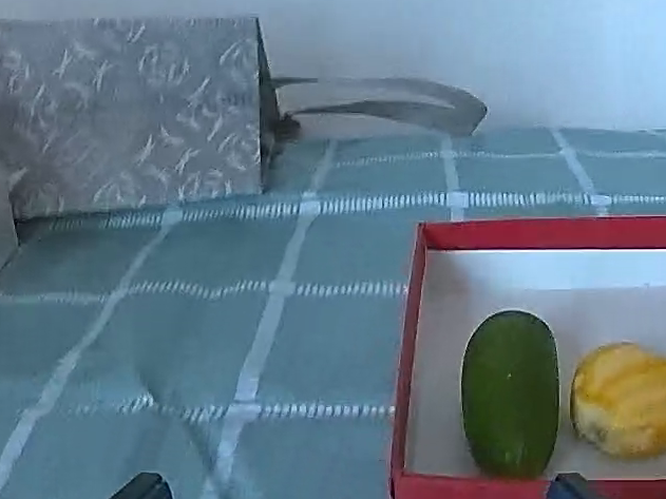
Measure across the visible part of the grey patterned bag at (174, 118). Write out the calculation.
Actual span ≈ 11.6 cm
Edge pixels: (172, 19), (176, 201)
Span in the image = √((176 − 172)² + (201 − 19)²) = 182 px
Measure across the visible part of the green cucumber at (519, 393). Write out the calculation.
Actual span ≈ 3.2 cm
Edge pixels: (462, 396), (560, 392)
Span in the image = √((560 − 462)² + (396 − 392)²) = 98 px
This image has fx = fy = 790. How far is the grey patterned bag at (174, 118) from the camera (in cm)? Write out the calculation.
Distance = focal length × actual span ÷ span in the image = 790 × 11.6 ÷ 182 = 50.4 cm
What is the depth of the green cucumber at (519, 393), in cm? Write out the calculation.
Distance = focal length × actual span ÷ span in the image = 790 × 3.2 ÷ 98 = 25.8 cm
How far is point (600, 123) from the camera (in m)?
0.783
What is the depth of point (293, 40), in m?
0.758
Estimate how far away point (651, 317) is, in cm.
33.7
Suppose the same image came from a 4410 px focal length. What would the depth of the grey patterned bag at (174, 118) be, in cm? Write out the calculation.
Distance = focal length × actual span ÷ span in the image = 4410 × 11.6 ÷ 182 = 281.1 cm
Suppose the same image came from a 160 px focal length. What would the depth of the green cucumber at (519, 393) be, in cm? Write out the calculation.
Distance = focal length × actual span ÷ span in the image = 160 × 3.2 ÷ 98 = 5.2 cm
